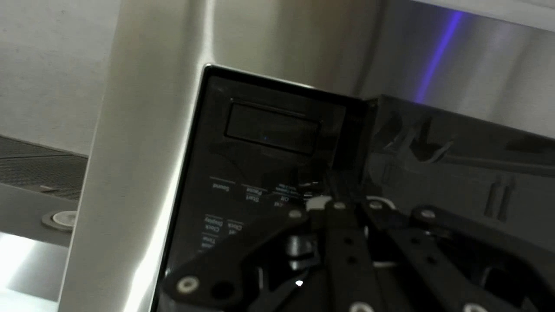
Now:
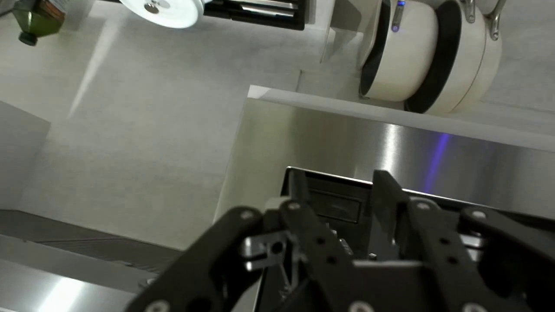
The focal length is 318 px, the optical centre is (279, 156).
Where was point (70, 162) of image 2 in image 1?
out of view
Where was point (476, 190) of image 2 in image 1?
[492, 105]
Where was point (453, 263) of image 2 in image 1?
on the gripper
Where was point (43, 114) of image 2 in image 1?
out of view
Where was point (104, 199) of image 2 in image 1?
[40, 109]
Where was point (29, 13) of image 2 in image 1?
out of view
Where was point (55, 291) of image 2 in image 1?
out of view
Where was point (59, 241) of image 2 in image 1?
out of view
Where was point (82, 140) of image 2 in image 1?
[0, 35]
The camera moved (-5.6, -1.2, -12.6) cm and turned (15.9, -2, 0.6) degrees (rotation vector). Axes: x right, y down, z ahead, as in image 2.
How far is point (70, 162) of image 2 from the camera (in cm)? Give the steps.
In image 1: out of view, so can't triangulate
Depth by eye: about 101.1 cm
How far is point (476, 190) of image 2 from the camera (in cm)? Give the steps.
In image 1: (492, 105)
Lens distortion: small
Without the rotation = (492, 105) rotated by (-15.9, 2, -0.6) degrees = (507, 191)
Parallax in x = 507 - 476 = 31 px
Pixels from centre = 507 - 279 = 228 px
Depth = (focal length * move right - pixels from centre * move ahead) / parallax = (318 * (-5.6) - 228 * (-12.6)) / 31 = (-1780.8 - (-2872.8)) / 31 = 1092 / 31 = 35.2 cm
